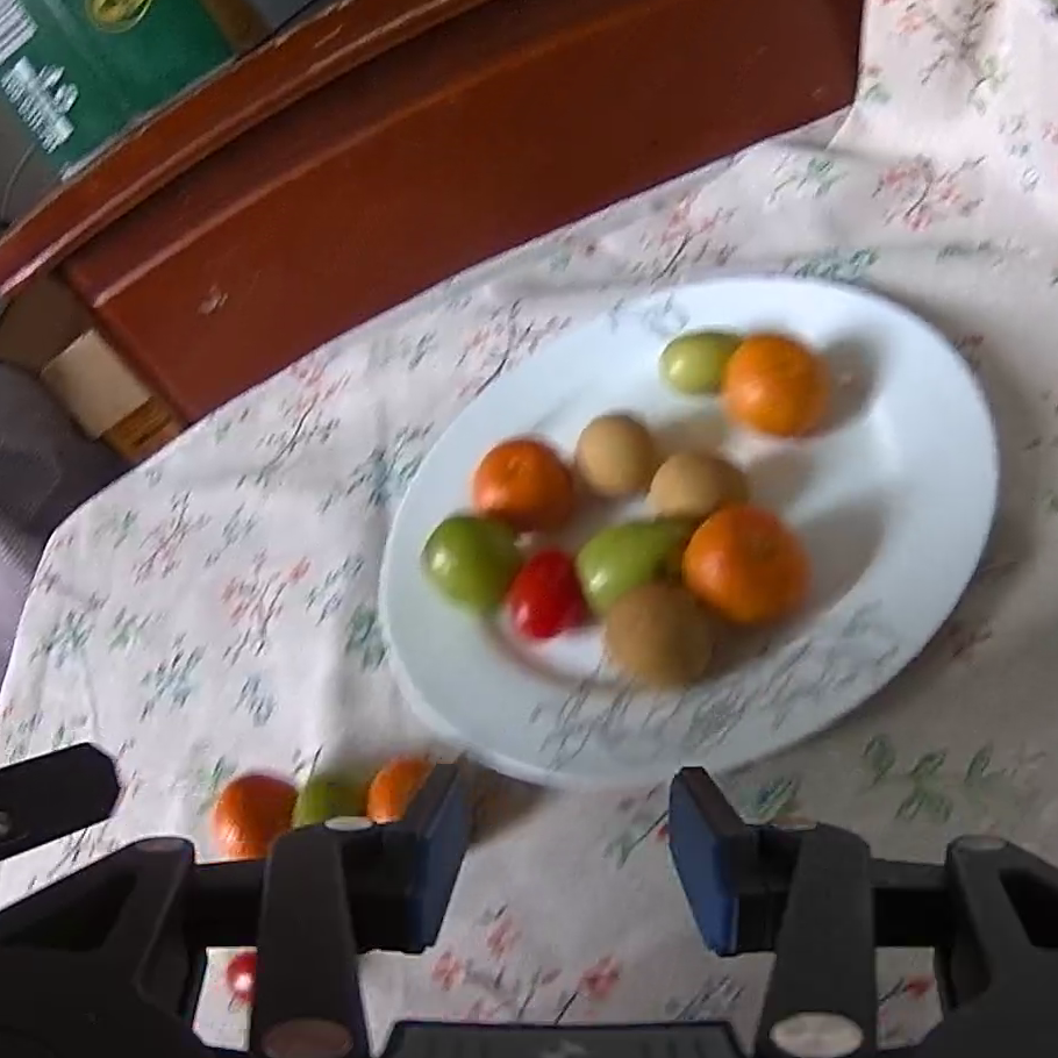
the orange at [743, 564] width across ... 1.3 inches.
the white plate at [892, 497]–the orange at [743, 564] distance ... 2.2 inches.
